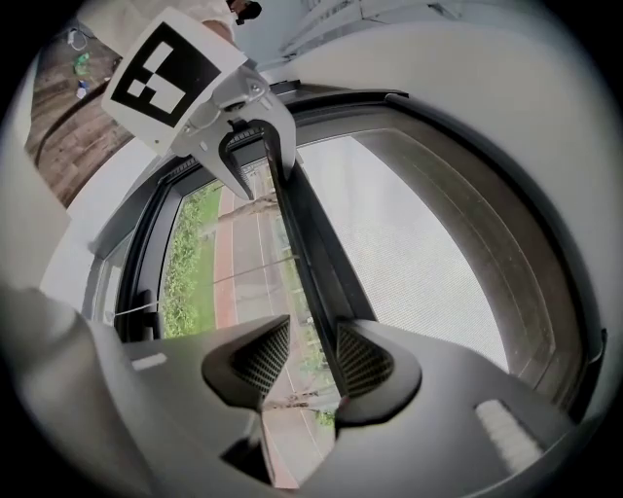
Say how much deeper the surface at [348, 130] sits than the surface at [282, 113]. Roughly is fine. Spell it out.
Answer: Two hundred forty-eight millimetres
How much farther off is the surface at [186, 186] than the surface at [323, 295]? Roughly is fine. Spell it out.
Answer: Two hundred twenty-five millimetres
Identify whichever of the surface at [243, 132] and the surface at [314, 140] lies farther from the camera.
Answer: The surface at [314, 140]
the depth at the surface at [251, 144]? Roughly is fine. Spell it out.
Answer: Three hundred eighteen millimetres
